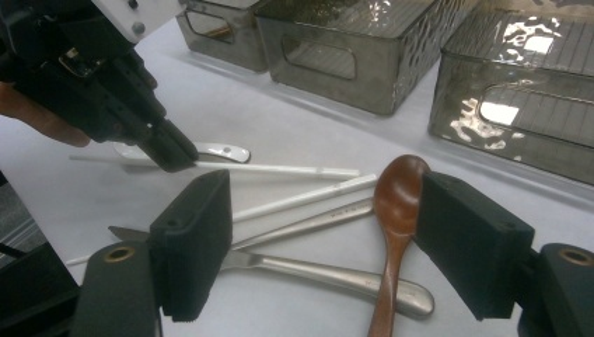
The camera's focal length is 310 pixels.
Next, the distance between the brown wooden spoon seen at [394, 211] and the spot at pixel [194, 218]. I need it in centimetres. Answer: My estimate is 16.0 centimetres.
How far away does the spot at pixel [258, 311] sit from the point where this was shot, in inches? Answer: Close to 7.4 inches.
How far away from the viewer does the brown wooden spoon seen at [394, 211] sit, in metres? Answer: About 0.203 metres from the camera.
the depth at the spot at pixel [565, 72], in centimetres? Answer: I'd say 17.1 centimetres.
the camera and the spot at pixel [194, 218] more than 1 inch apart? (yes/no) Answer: yes
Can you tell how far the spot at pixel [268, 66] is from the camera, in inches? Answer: Somewhere near 13.4 inches.
